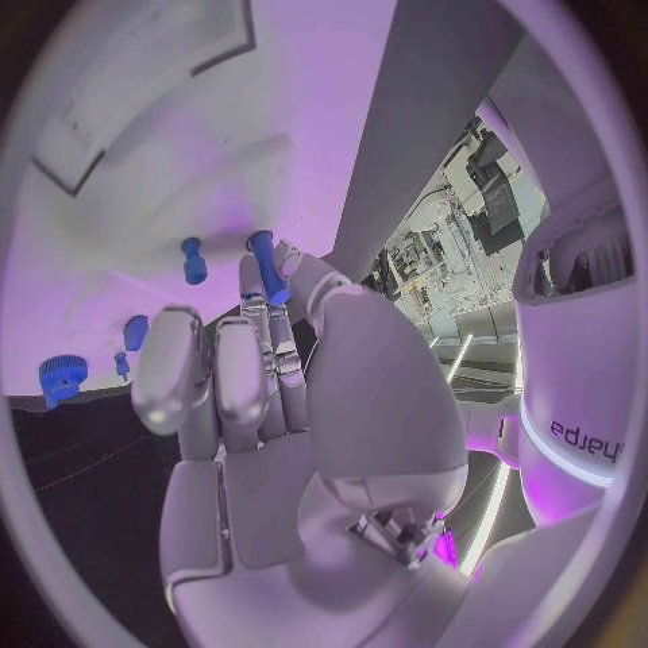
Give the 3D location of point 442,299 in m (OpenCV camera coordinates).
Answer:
(2.430, -0.383, 3.088)

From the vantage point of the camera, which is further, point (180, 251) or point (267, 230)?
point (267, 230)

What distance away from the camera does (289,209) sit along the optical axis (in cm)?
13.2

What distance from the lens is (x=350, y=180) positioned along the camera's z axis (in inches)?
5.46

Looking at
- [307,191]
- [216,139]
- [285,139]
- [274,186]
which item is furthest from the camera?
[307,191]

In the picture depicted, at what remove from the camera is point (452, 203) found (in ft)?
6.56

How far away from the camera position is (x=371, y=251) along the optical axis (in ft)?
1.23

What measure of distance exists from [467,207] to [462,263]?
119.6 centimetres

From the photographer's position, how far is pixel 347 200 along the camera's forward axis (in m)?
0.17

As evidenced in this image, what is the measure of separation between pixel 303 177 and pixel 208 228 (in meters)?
0.07

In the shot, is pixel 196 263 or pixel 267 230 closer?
pixel 196 263

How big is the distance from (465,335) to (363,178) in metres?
4.29

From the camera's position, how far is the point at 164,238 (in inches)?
3.10

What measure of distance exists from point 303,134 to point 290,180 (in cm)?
2.9

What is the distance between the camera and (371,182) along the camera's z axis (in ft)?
0.52

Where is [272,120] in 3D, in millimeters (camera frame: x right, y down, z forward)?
(-22, -78, 65)

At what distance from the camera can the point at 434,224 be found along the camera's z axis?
2376 mm
